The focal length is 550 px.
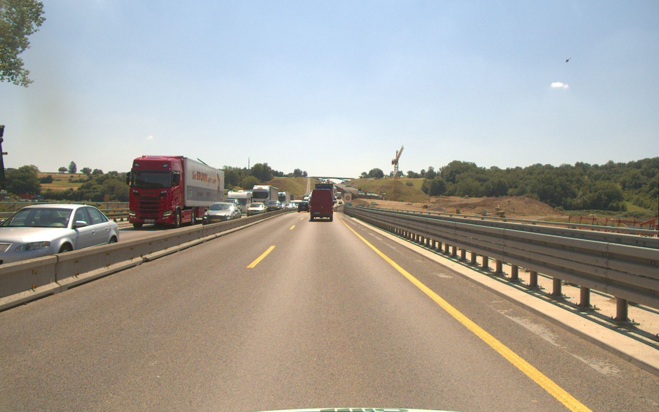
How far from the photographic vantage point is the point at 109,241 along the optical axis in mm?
13604

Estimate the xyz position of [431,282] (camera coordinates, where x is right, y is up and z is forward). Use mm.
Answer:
(1961, -1539, 11242)

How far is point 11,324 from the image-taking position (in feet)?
22.7

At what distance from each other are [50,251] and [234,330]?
615cm

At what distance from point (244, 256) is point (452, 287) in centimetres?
727

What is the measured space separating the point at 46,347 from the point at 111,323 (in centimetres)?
119

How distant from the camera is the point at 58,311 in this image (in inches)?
304

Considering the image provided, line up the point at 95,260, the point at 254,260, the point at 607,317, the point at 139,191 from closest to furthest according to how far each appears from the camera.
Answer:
the point at 607,317
the point at 95,260
the point at 254,260
the point at 139,191

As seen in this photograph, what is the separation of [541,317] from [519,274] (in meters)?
4.37

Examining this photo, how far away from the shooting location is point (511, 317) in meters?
7.80

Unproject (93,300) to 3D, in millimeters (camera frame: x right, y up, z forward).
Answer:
(-3765, -1459, 8651)

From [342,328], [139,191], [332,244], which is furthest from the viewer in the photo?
[139,191]

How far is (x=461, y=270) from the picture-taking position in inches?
502

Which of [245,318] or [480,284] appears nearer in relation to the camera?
[245,318]

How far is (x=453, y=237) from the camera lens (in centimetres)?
1533

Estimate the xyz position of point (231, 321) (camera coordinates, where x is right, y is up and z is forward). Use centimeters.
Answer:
(-135, -148, 723)

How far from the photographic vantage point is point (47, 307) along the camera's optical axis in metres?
8.00

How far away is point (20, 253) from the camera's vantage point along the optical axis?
35.3 ft

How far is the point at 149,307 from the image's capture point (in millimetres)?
8180

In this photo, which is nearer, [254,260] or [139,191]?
[254,260]

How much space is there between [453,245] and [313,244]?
6.20 meters

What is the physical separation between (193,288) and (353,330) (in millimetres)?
4121

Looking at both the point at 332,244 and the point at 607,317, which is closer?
the point at 607,317
